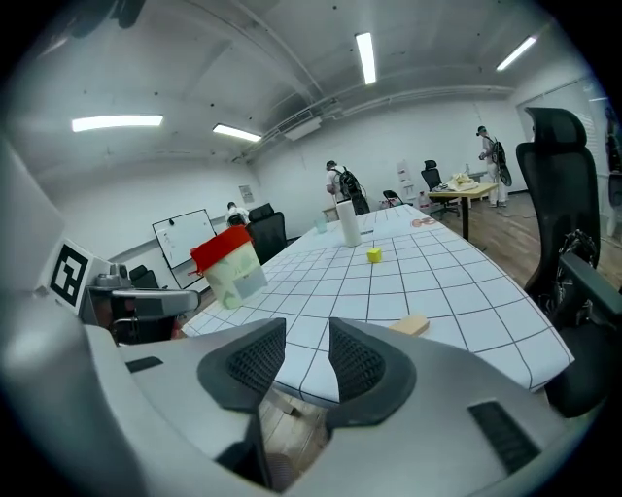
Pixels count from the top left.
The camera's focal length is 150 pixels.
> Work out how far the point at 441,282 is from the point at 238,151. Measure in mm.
4926
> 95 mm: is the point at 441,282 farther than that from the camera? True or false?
true
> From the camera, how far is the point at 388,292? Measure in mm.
263
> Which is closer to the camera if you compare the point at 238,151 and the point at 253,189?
point at 238,151
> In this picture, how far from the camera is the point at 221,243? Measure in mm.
354
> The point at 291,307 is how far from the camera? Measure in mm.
326
